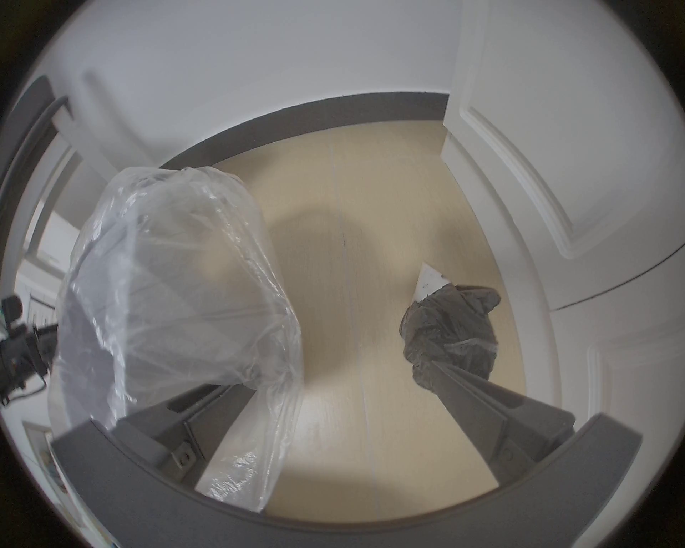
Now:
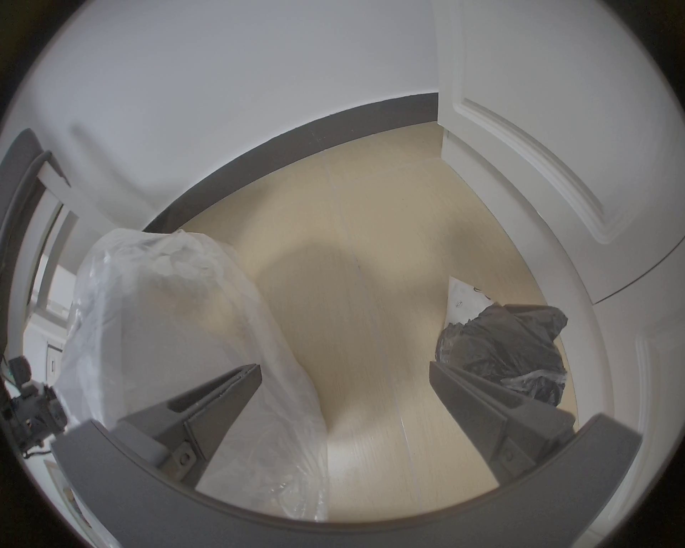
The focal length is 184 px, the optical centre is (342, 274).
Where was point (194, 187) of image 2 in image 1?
[198, 145]
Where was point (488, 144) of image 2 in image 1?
[482, 152]
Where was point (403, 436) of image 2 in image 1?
[362, 397]
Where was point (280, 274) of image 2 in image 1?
[271, 239]
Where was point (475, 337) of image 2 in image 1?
[428, 307]
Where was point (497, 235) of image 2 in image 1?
[476, 236]
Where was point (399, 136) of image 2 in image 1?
[405, 128]
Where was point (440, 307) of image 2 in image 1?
[410, 287]
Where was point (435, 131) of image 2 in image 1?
[439, 130]
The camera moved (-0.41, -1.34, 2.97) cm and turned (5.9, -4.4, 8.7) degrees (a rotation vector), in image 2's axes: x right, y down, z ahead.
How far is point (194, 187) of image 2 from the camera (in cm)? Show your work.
In image 1: (198, 145)
Lens distortion: too large to triangulate
Depth by eye ~ 46.2 cm
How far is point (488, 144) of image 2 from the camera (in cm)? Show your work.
In image 1: (482, 152)
Lens distortion: too large to triangulate
Depth by eye ~ 19.1 cm
